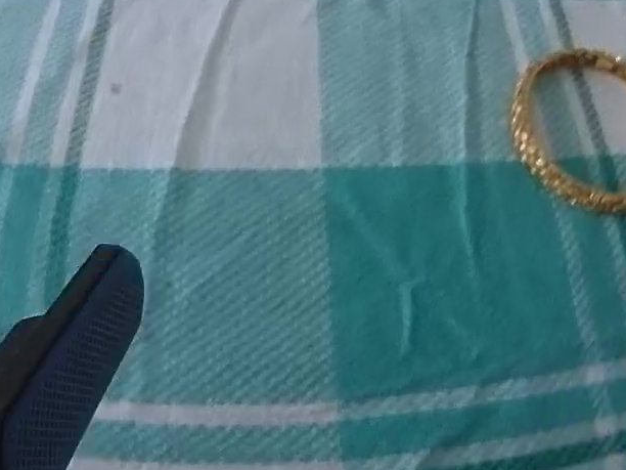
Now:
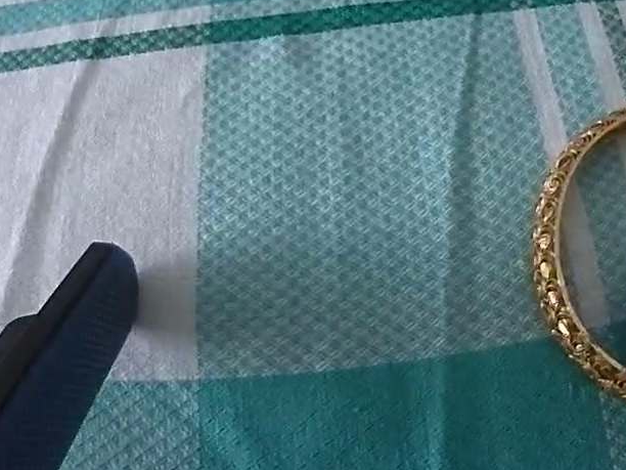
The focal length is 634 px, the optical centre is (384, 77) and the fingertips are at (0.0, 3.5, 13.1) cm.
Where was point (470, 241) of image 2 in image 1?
[476, 108]
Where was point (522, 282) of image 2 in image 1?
[504, 131]
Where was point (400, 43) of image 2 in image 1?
[434, 4]
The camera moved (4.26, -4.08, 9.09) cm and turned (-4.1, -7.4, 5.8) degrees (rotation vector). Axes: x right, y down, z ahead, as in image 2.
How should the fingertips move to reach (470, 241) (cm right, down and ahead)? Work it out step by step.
Same point in image 1: (476, 108)
Lens distortion: small
Corrected for the turn = (476, 108) rotated by (4.1, 7.4, -5.8) degrees = (562, 49)
Disparity in y = 49 - 241 = -192 px
Pixels from centre = 49 - 77 = -28 px
Depth = (focal length · move down - pixels from centre · move ahead) / disparity = (634 · (-4.08) - (-28) · 9.09) / (-192) = (-2586.72 - (-254.52)) / (-192) = -2332.2 / (-192) = 12.1 cm
Right of the camera = (x - centre x) · depth / focal length = (470 - 384) · 12.1 / 634 = 1.6 cm
Down from the camera = (y - centre y) · depth / focal length = (241 - 77) · 12.1 / 634 = 3.1 cm
From the fingertips = (right, down, depth) - fingertips = (1.6, 3.1, 12.1) - (0.0, 3.5, 13.1) = (1.6, -0.4, -1.0) cm
Between the fingers? yes
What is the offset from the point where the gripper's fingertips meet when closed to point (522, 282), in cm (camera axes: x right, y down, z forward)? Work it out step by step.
Same point in image 1: (504, 131)
Lens distortion: large, but it has little effect on this depth
Corrected for the turn = (504, 131) rotated by (4.1, 7.4, -5.8) degrees = (594, 70)
Disparity in y = 70 - 282 = -212 px
Pixels from centre = 70 - 77 = -7 px
Depth = (focal length · move down - pixels from centre · move ahead) / disparity = (634 · (-4.08) - (-7) · 9.09) / (-212) = (-2586.72 - (-63.63)) / (-212) = -2523.09 / (-212) = 11.9 cm
Right of the camera ≈ 2.7 cm
Down from the camera ≈ 4.1 cm
From the fingertips = (right, down, depth) - fingertips = (2.7, 4.1, 11.9) - (0.0, 3.5, 13.1) = (2.7, 0.6, -1.2) cm
Between the fingers? maybe
